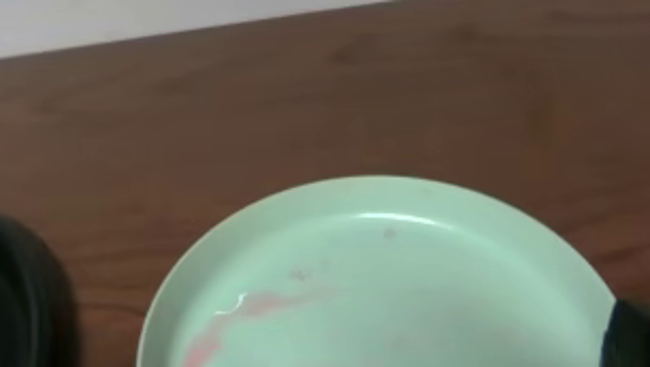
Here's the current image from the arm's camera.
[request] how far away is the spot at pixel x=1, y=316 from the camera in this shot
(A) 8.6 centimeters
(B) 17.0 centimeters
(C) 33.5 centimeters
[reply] C
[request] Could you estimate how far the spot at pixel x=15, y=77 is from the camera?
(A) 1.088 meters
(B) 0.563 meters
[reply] B
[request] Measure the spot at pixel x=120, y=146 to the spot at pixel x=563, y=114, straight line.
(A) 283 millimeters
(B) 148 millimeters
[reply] A
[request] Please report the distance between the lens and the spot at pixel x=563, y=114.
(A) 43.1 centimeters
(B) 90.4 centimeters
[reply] A
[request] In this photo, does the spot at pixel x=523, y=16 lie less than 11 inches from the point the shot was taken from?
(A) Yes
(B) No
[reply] B
